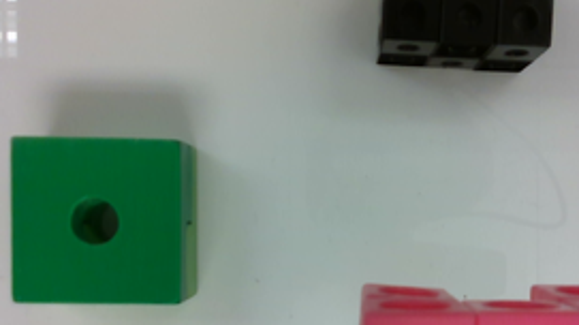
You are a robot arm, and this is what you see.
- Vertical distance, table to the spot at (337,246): 0.0 centimeters.
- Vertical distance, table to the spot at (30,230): 2.9 centimeters.
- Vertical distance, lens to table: 25.6 centimeters.
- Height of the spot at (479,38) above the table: 3.6 centimeters.
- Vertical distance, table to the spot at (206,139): 0.0 centimeters.
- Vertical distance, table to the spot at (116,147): 2.9 centimeters.
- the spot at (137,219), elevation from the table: 2.9 centimeters.
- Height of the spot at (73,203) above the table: 2.9 centimeters.
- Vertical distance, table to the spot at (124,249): 2.9 centimeters.
